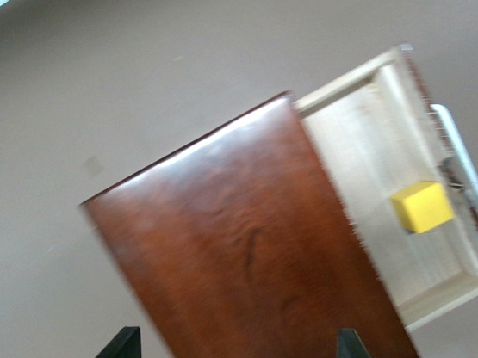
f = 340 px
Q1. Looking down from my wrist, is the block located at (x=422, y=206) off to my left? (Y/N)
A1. N

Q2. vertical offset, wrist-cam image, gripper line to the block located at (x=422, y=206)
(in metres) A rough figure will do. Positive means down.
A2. -0.05

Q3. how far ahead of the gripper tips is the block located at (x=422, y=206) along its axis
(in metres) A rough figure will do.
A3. 0.25

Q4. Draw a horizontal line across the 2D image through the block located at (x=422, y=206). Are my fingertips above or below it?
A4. below

